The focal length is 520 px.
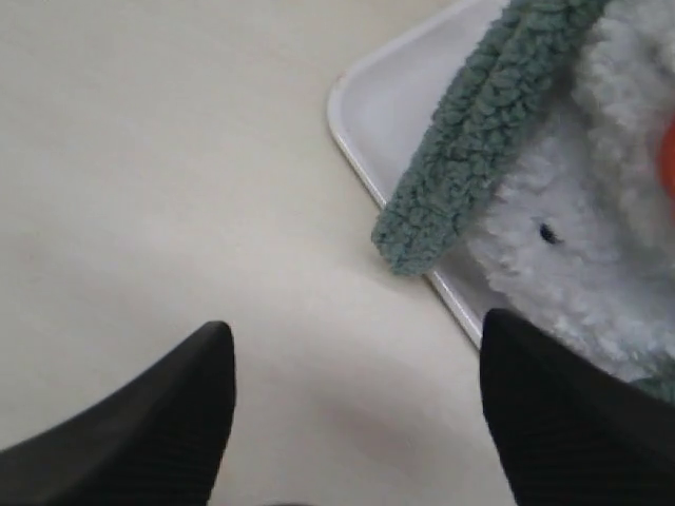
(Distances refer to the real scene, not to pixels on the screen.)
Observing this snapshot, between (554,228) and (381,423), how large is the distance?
0.120 metres

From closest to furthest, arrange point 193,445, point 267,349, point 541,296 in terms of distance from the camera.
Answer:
point 193,445
point 541,296
point 267,349

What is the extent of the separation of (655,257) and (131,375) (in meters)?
0.213

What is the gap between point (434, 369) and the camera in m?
0.237

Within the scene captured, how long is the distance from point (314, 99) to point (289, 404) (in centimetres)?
15.2

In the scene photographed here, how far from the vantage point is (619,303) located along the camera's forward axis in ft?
0.526

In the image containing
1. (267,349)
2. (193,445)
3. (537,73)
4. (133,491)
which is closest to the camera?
(133,491)

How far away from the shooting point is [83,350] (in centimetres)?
24.3

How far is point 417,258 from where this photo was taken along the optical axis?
0.201 m

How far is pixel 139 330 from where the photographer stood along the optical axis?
24.4 cm

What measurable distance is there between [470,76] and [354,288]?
0.115 metres

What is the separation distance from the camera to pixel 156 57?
28.0 centimetres

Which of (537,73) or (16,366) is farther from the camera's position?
(16,366)

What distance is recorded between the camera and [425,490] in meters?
0.225

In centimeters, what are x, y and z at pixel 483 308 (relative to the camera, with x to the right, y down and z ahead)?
(6.8, 3.5, 24.2)

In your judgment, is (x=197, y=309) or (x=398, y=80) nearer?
(x=197, y=309)

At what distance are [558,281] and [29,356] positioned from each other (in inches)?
9.05

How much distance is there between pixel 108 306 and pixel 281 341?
0.084 meters

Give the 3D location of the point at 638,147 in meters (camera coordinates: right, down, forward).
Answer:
(0.074, -0.021, 0.129)

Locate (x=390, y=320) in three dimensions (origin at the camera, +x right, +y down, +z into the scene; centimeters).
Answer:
(2.5, 4.1, 24.3)

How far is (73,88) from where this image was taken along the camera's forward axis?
0.906 feet

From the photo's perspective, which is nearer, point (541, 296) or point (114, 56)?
point (541, 296)

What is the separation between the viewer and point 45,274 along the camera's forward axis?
252 mm
